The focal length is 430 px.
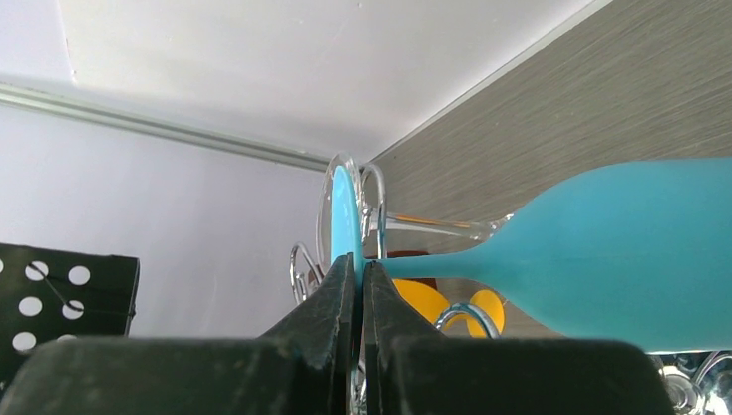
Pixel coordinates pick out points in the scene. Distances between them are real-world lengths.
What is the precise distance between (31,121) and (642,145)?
3.170ft

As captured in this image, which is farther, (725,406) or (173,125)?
(173,125)

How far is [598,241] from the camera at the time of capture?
0.478 feet

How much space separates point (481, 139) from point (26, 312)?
64.1 cm

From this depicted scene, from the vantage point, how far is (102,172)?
82.7 cm

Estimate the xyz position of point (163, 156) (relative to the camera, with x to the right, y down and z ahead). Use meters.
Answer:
(-0.417, -0.105, 0.888)

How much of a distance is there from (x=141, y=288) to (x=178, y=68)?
1.359 ft

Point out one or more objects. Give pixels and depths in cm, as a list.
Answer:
- bowl (661, 250): 14.1 cm

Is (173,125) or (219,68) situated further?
(173,125)

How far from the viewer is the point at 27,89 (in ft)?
2.545

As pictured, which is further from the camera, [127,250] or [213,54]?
[127,250]

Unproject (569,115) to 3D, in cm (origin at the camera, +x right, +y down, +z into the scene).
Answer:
(24.9, -11.2, 52.6)

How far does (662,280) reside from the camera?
141 millimetres

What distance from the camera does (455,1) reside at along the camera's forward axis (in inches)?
21.71

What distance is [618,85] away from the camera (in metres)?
0.476

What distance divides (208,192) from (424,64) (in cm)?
52.2

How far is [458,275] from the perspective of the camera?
16.0 cm

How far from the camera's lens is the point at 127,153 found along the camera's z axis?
856 millimetres
